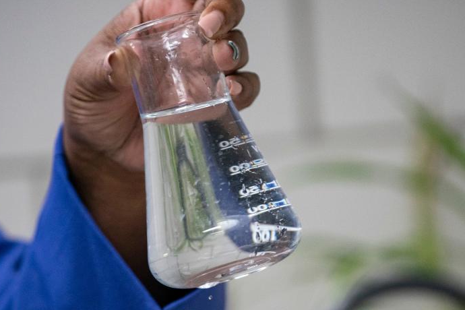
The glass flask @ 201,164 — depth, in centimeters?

61.6

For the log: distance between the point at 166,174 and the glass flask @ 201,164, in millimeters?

19

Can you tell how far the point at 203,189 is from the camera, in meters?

0.615

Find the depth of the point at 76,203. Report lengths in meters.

0.777

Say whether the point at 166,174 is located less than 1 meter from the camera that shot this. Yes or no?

Yes.

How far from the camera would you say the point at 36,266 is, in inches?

33.8

